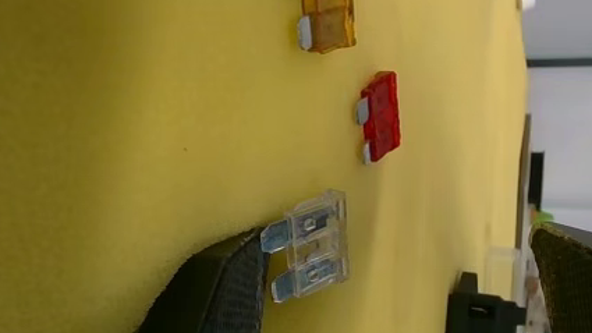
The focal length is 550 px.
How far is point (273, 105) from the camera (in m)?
0.097
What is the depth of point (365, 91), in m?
0.129
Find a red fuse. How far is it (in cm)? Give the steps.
Pixel: (379, 116)
Opposite edges: (374, 76), (381, 160)
Span in pixels = √((381 − 374)² + (160 − 76)²) = 84 px
Physical span ≈ 2.0 cm
Depth = focal length × physical span ÷ span in pixels = 550 × 2.0 ÷ 84 = 13.1 cm
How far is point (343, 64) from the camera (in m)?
0.120
